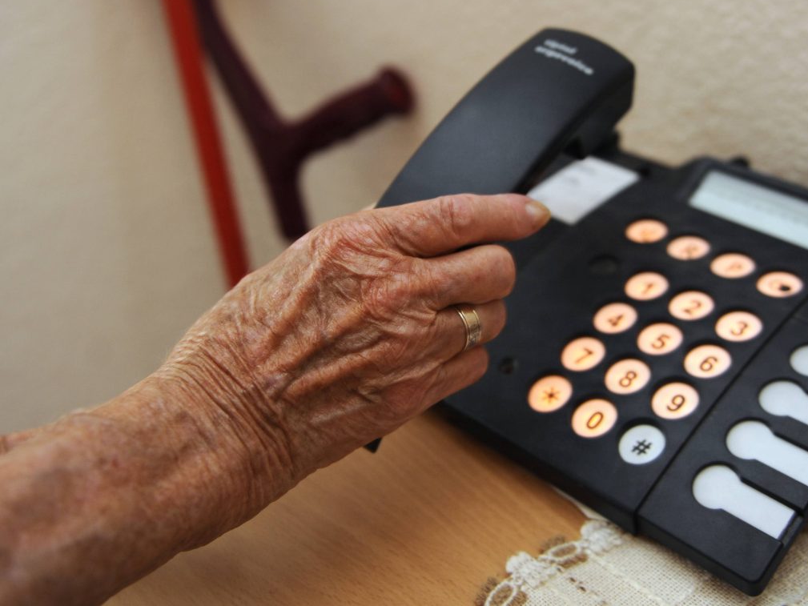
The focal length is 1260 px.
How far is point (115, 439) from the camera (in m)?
0.440
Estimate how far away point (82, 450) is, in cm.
43.3
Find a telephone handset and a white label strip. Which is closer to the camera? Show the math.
Telephone handset: pixel (522, 119), depth ≈ 51.9 cm
White label strip: pixel (582, 188), depth ≈ 59.5 cm
Compare the depths: 51.9 < 59.5
Closer: telephone handset
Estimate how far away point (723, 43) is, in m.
0.631
